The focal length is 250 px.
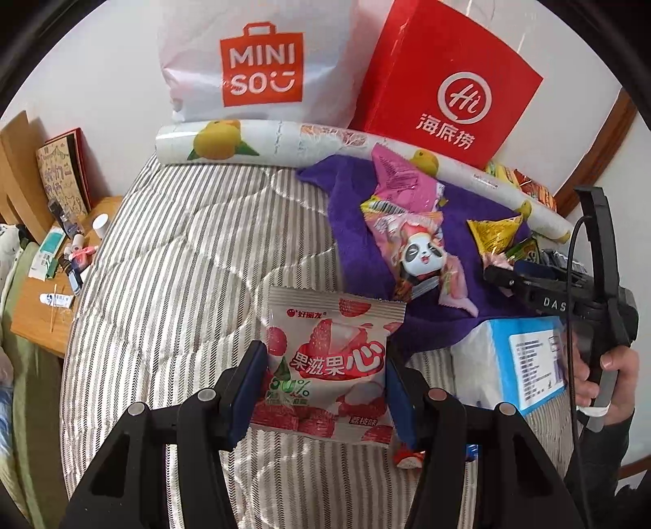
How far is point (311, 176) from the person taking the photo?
0.876ft

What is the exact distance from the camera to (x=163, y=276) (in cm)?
18.4

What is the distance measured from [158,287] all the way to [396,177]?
0.249 m

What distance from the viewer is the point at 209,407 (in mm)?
66

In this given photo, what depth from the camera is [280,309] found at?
10.5 cm

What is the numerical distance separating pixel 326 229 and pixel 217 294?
0.123 m

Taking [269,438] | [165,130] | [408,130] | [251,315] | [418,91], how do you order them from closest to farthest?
[269,438] → [251,315] → [165,130] → [418,91] → [408,130]

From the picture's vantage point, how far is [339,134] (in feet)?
0.801

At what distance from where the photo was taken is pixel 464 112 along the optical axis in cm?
24.3

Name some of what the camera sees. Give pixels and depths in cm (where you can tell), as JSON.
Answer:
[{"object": "white-and-red lychee sweet packet", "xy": [326, 326], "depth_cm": 10.4}, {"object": "white Miniso bag", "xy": [261, 65]}, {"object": "cluttered bedside table", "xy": [49, 284]}, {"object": "blue-and-white tissue pack", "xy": [521, 366], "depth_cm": 14.4}, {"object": "striped bed", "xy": [183, 265], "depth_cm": 19.3}]

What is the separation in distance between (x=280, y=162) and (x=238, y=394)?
261 millimetres

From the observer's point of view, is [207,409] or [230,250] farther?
[230,250]

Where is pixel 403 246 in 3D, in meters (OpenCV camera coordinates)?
(0.067, -0.030, 0.198)

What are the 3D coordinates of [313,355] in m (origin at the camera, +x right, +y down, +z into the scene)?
(-0.003, 0.030, 0.100)

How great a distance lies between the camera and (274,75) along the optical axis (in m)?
0.194

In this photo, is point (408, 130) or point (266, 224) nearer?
point (266, 224)

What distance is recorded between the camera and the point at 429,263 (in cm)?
18.6

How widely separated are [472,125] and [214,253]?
37.5 centimetres
